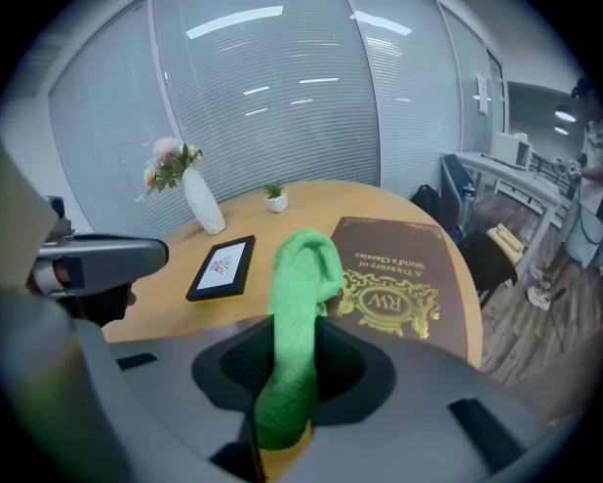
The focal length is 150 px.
> Straight-line distance, the book at (x=405, y=275) to the cloth at (x=300, y=285)?
a) 37 centimeters
b) 20 centimeters
c) 11 centimeters
c) 11 centimeters
> So how far away from us is pixel (x=410, y=194) in this picture?
a) 104 centimeters
b) 61 centimeters
a) 104 centimeters
> How far does pixel (x=414, y=192) lie from the point of view of this shot?
a) 298 centimeters
b) 210 centimeters
c) 147 centimeters
d) 104 centimeters
d) 104 centimeters
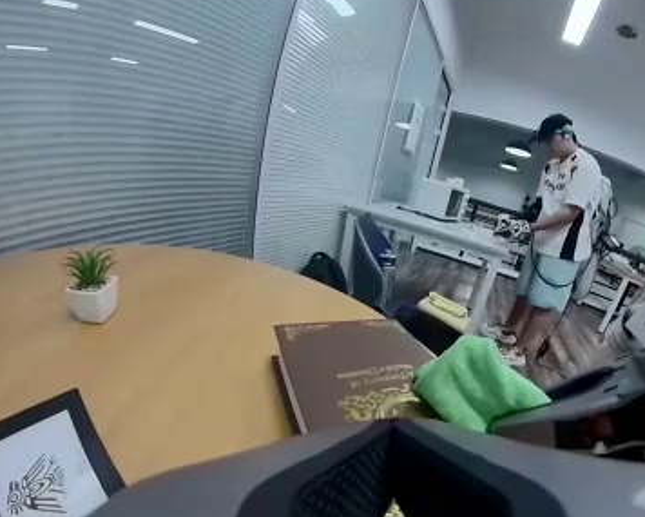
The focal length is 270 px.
> Straight-line distance, pixel (x=453, y=218) to the cloth at (x=477, y=383)?
a) 199 centimeters
b) 45 centimeters
c) 121 centimeters
d) 74 centimeters
a) 199 centimeters
> So how far away from us is the cloth at (x=477, y=383) in this picture?
a) 17 centimeters
b) 9 centimeters
a) 17 centimeters
> How far does pixel (x=299, y=211) lie from the point of view of this shot?
a) 136 centimeters
b) 66 centimeters
c) 15 centimeters
d) 32 centimeters
a) 136 centimeters
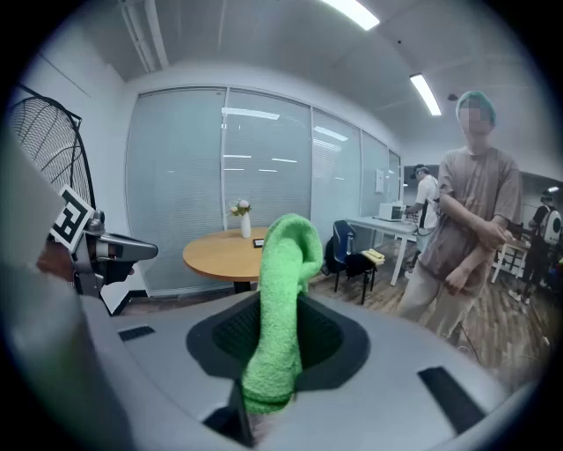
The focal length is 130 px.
> Straight-line distance, pixel (x=249, y=279) to the cloth at (x=280, y=307)?
a) 48 centimeters
b) 26 centimeters
a) 48 centimeters
> So how far away from us is pixel (x=206, y=262) in this picture?
a) 88 centimeters
b) 43 centimeters
c) 62 centimeters
d) 125 centimeters
c) 62 centimeters
> How far does the table at (x=220, y=253) lie from the point of view of this shot?
a) 126 centimeters
b) 74 centimeters
b) 74 centimeters
